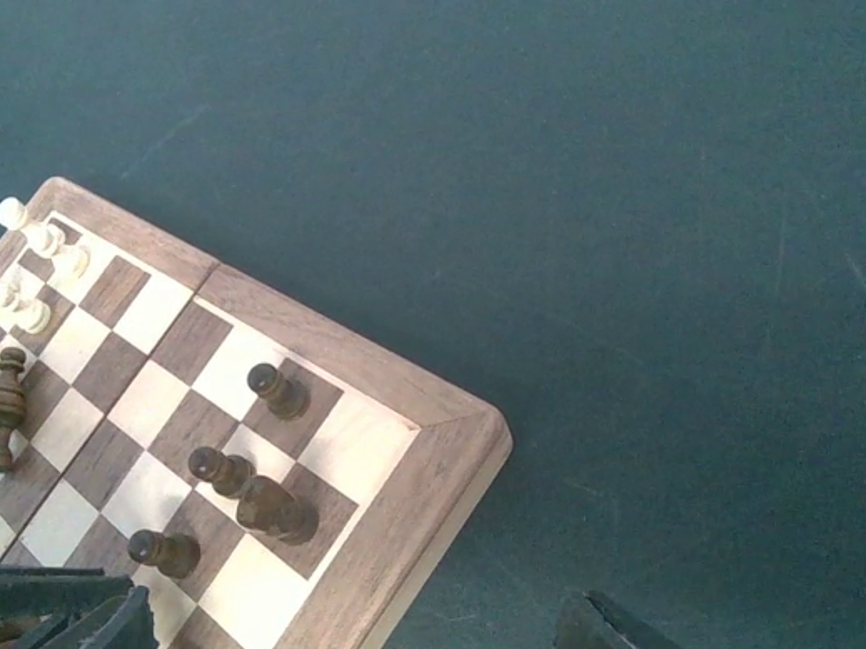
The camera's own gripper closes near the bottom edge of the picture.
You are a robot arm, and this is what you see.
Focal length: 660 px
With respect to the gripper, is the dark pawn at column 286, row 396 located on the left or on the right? left
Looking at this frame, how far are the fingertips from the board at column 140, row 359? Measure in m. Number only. 0.210
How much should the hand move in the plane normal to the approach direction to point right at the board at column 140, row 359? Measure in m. 0.090 left and 0.034 down
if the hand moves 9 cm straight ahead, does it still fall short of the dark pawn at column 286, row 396 yep
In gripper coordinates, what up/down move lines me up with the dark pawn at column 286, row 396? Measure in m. 0.027 down
